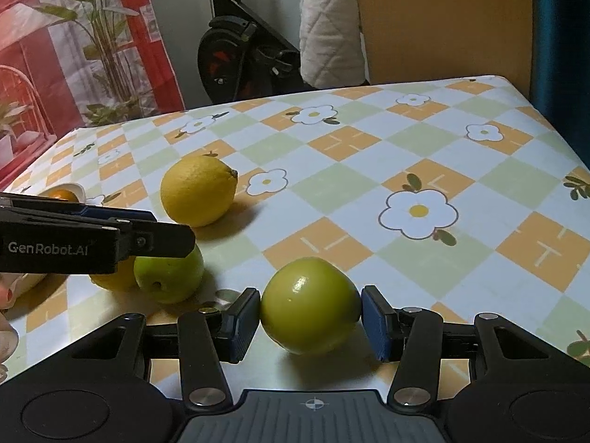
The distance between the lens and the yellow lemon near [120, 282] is 21.8 cm.
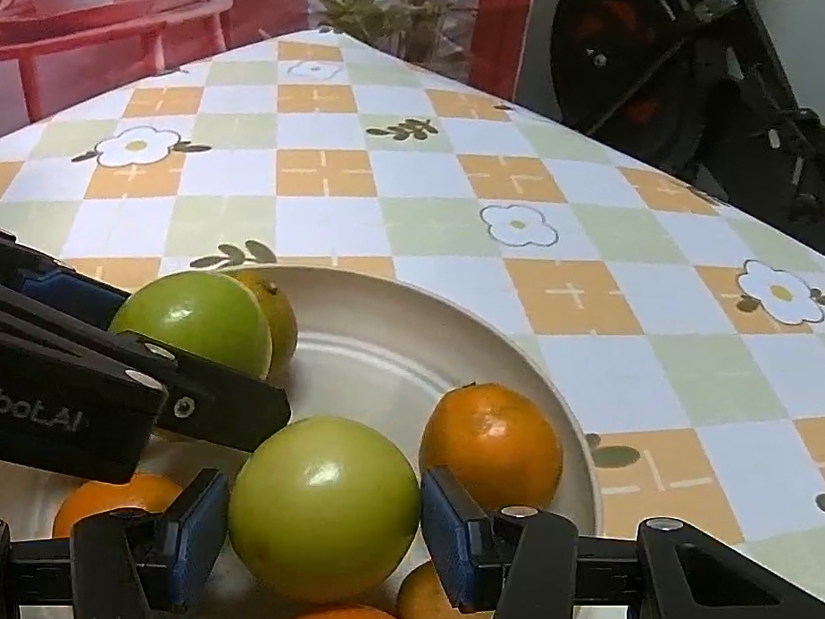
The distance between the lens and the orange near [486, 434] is 18.2 cm.
